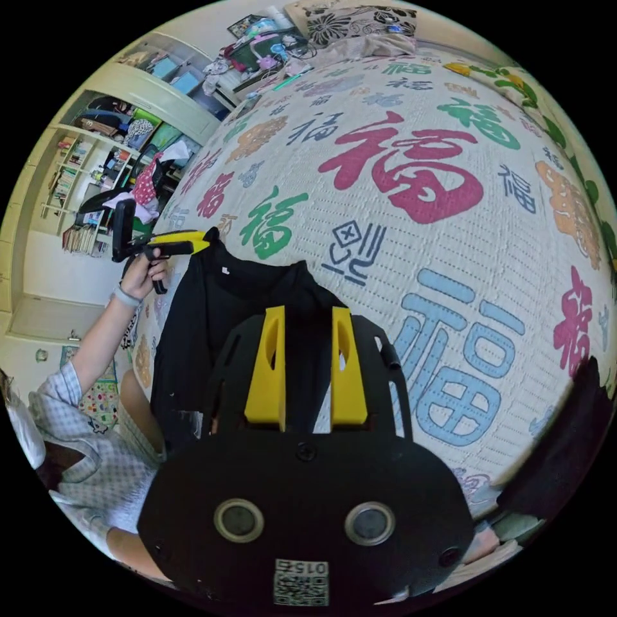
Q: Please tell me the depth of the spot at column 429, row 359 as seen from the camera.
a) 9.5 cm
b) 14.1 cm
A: b)
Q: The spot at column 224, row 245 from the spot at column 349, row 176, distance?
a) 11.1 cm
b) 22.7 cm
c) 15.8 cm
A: b)
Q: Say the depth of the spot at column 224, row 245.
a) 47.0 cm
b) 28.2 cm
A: b)
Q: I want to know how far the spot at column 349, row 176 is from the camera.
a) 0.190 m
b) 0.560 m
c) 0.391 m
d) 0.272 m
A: a)
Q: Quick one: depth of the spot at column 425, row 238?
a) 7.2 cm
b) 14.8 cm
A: b)
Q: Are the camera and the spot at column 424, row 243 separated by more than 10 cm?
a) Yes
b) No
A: a)
